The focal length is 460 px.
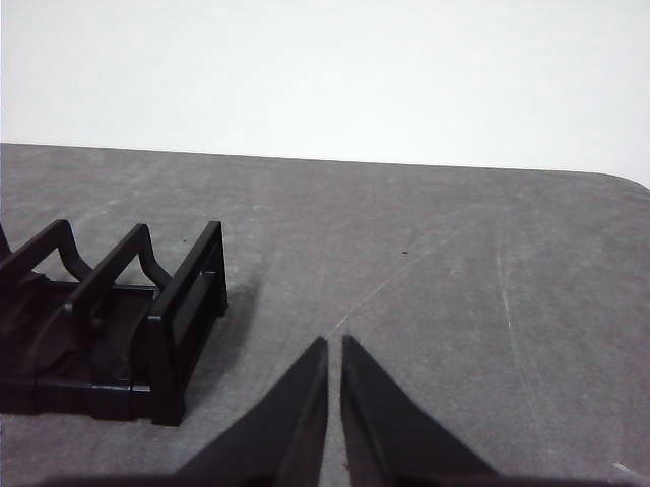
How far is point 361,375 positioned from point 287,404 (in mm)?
18

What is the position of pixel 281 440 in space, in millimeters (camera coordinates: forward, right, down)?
(74, -8, 32)

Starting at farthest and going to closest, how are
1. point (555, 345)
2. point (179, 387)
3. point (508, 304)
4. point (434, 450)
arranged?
point (508, 304)
point (555, 345)
point (179, 387)
point (434, 450)

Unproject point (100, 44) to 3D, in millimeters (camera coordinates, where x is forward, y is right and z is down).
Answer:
(670, -339, -289)

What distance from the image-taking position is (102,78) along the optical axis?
691 mm

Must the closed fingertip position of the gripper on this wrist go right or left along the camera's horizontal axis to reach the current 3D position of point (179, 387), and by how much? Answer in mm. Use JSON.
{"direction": "left", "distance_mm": 90}

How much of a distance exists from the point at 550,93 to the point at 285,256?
0.497 meters

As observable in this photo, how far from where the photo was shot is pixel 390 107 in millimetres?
700

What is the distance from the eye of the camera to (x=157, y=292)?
0.349 meters

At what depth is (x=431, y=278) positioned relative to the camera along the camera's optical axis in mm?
428

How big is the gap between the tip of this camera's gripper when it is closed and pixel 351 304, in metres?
0.263

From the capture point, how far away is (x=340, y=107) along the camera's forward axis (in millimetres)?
702

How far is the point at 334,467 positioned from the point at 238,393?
80 millimetres

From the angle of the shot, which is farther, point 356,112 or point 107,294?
point 356,112

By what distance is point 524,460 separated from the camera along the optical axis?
0.852 ft

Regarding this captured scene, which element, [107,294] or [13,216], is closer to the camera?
[107,294]

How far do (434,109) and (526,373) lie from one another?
18.93 inches

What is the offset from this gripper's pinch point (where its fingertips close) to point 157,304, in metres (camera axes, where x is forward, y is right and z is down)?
(0.122, -0.094, 0.004)

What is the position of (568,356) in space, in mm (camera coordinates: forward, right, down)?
(339, 173, 84)

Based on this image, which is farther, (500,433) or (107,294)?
(107,294)

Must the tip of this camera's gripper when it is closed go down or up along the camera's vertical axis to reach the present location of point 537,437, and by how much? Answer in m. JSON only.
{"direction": "down", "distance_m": 0.087}

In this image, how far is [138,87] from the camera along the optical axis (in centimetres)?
69.6

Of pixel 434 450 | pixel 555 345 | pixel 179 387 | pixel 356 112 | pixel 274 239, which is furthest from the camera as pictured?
pixel 356 112

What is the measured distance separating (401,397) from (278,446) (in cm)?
2.7

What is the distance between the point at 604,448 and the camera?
0.268m

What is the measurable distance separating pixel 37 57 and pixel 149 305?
1.815 ft

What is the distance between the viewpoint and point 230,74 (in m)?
0.684
